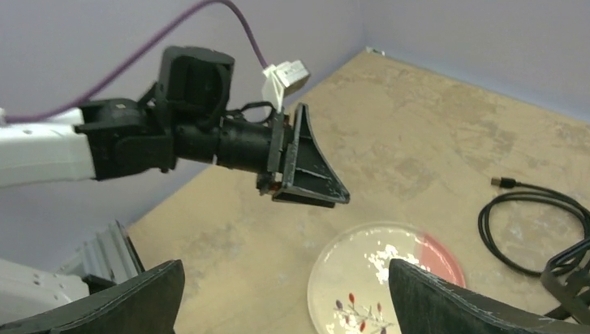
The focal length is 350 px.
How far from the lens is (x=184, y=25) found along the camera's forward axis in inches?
25.29

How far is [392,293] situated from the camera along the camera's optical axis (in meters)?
0.14

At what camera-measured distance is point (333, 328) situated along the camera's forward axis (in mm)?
472

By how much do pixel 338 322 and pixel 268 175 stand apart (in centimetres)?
23.5

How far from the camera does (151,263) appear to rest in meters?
0.65

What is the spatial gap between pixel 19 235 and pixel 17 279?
34.4 centimetres

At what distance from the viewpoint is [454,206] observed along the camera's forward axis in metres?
0.54

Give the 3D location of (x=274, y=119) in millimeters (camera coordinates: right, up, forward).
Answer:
(-23, 52, 394)

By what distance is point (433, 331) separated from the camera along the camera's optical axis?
0.325 feet

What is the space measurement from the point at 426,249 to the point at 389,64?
485mm

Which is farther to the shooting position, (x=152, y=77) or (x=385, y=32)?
(x=385, y=32)

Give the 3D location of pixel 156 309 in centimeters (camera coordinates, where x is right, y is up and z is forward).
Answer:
(-4.5, -4.6, 11.2)

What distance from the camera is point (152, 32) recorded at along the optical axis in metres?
0.61

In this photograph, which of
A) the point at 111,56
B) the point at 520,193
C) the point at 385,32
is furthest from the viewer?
the point at 385,32

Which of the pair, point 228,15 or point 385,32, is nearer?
point 228,15

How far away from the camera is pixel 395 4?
763 mm

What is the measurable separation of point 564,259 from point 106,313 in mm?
253

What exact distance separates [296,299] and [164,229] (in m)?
0.33

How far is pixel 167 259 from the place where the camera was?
640 mm

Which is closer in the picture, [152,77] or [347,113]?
[152,77]

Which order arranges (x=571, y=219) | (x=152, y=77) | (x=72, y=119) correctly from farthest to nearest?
1. (x=152, y=77)
2. (x=571, y=219)
3. (x=72, y=119)

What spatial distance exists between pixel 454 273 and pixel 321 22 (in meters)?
0.60

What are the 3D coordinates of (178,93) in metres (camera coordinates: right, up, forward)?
(-0.113, 0.070, 0.339)
